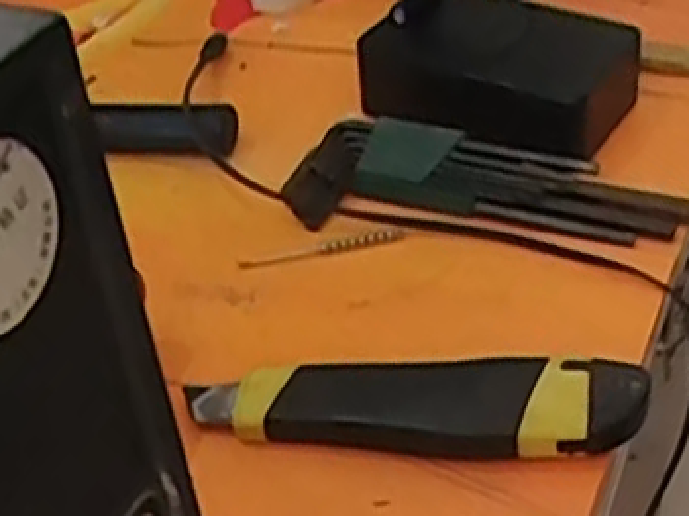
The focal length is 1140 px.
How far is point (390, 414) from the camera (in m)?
0.385
